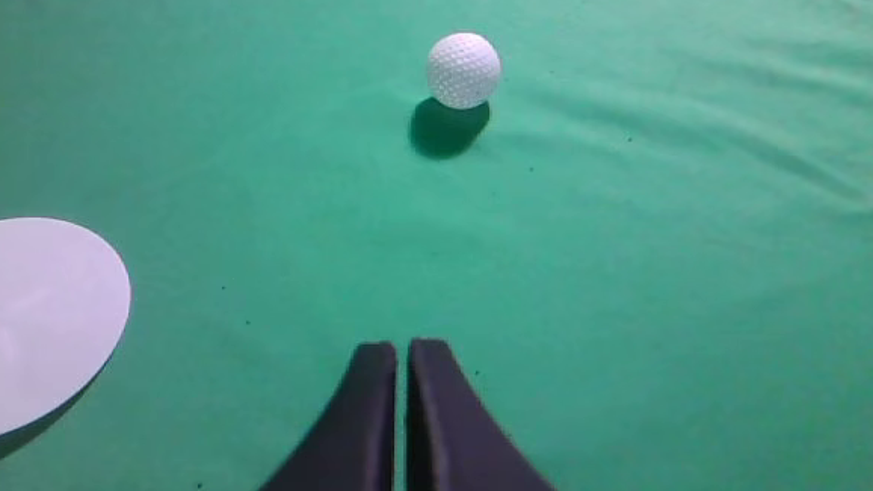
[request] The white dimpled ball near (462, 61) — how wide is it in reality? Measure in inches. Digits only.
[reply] 1.5
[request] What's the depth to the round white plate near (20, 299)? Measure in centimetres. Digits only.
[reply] 34.7
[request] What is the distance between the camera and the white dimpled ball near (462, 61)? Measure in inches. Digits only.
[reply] 14.7
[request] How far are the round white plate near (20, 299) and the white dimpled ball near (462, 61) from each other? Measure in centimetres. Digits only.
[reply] 23.9
